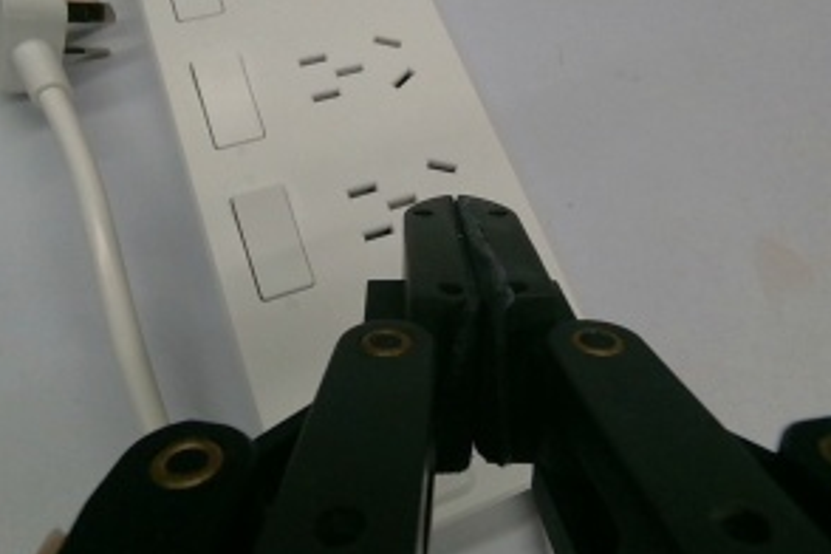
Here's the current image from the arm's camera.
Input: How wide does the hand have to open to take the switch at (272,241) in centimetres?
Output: Just about 1.3 cm.
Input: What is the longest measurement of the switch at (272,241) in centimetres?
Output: I'd guess 2.7 cm.
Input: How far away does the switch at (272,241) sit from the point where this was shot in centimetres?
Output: 15.4 cm from the camera.
